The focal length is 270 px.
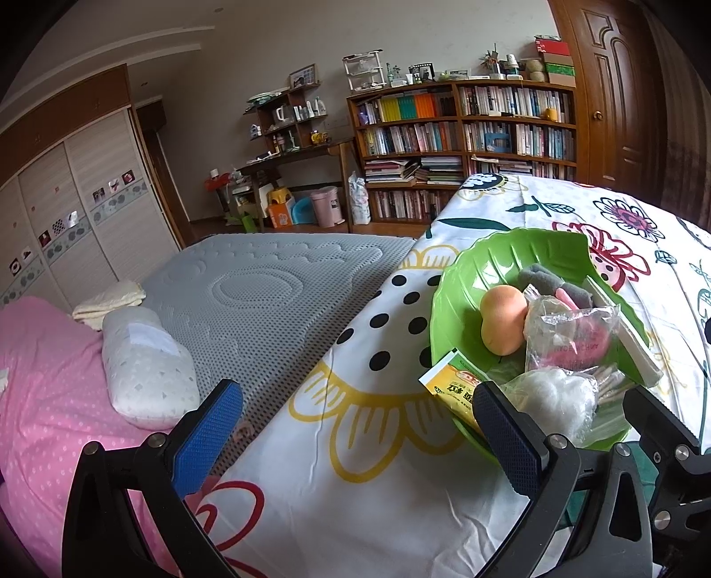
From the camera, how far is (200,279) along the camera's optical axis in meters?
1.199

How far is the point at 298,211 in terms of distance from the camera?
2559mm

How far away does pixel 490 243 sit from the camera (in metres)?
0.235

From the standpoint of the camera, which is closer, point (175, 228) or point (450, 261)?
point (450, 261)

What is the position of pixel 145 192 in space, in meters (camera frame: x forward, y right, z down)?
(2.096, -2.251, -1.160)

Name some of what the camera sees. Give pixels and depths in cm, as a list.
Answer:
- orange makeup sponge [502, 319]: 16.9 cm
- grey mattress [267, 284]: 98.7 cm
- green leaf-shaped bowl [511, 244]: 24.0 cm
- yellow sachet [453, 382]: 13.9 cm
- white pillow [145, 369]: 48.5 cm
- grey sponge [542, 277]: 20.0 cm

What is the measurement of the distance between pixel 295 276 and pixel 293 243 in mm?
334

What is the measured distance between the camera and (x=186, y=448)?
62 mm

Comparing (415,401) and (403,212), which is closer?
(415,401)

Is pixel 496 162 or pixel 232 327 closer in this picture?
pixel 232 327

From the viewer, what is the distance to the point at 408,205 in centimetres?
202.8

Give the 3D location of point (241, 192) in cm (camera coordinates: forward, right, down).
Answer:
(265.5, -127.1, -119.3)

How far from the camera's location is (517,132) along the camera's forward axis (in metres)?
1.262

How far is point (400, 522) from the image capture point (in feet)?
0.375

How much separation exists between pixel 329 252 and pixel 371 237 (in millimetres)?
191

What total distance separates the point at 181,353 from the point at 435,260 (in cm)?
74.0

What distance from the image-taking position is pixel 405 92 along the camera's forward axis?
149.0 centimetres

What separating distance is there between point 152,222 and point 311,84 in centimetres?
213.9
